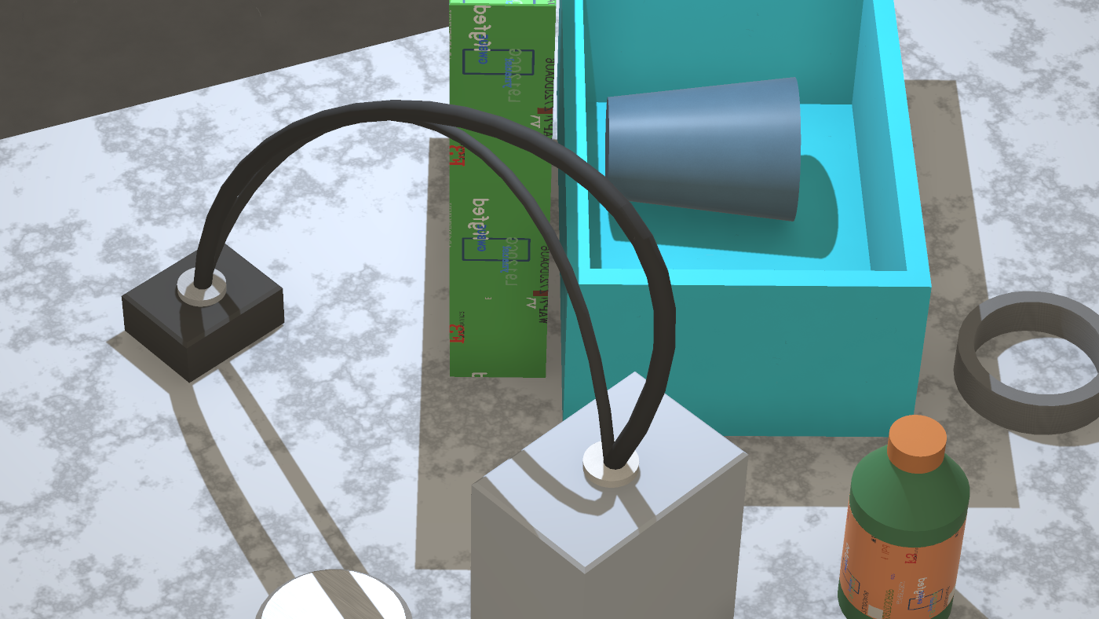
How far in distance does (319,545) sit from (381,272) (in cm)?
22.0

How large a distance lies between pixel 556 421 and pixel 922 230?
238mm

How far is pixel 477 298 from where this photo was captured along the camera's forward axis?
74.23 inches

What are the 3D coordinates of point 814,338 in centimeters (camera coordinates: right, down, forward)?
(14.8, 1.6, 184.7)

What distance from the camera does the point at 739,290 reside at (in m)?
1.820

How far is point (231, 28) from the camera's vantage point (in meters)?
3.188

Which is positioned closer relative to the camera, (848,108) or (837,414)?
(837,414)

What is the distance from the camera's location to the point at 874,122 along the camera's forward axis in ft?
6.520

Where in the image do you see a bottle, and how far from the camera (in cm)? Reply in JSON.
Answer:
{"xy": [904, 527], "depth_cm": 173.2}

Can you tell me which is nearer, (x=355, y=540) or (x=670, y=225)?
(x=355, y=540)

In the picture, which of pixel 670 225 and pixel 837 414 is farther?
pixel 670 225

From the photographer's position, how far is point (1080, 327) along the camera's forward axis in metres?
1.949

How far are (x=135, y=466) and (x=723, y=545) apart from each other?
0.356 meters

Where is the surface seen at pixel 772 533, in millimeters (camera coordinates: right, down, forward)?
(124, 125, 1849)

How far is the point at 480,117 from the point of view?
1656mm

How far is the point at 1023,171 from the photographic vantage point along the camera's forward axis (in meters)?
2.069

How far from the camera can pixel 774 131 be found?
6.457 feet

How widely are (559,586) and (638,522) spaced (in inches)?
2.02
